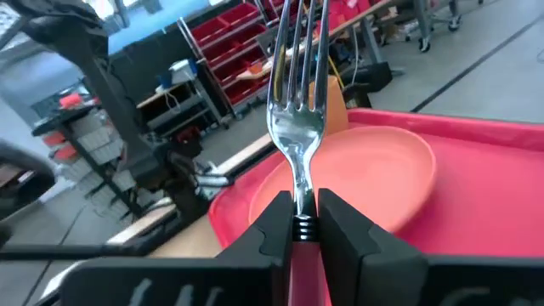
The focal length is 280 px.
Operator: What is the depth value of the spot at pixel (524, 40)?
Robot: Around 2.273 m
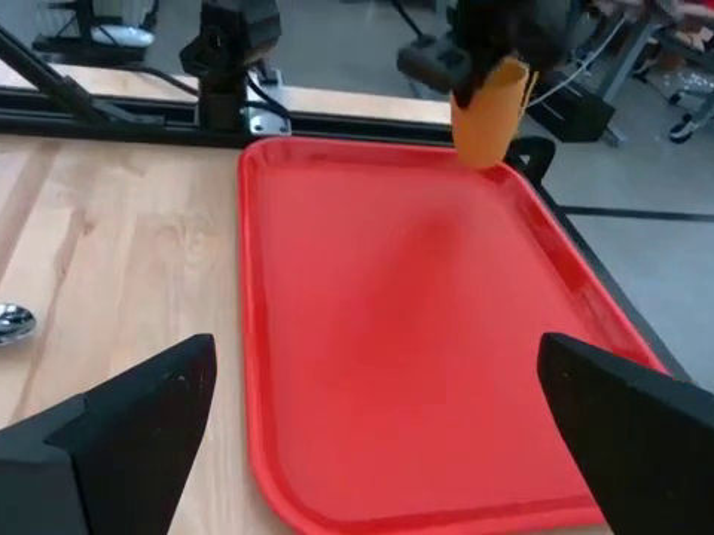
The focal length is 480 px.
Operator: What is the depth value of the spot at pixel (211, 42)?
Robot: Around 0.486 m
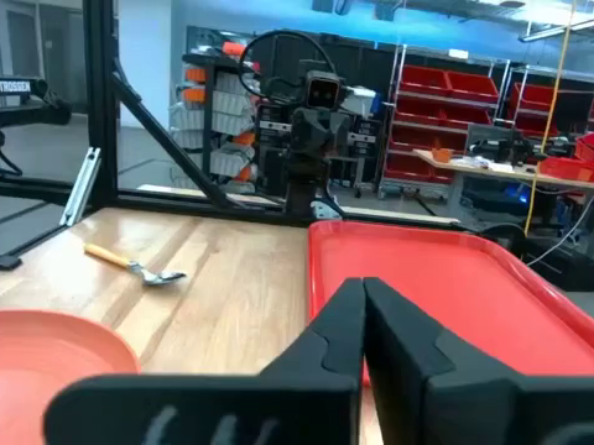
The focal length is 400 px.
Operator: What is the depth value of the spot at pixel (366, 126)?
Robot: Around 0.617 m
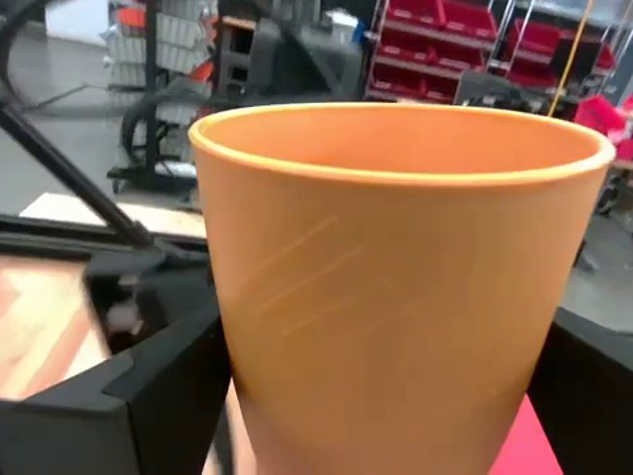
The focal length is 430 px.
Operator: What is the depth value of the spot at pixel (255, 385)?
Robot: Around 0.080 m
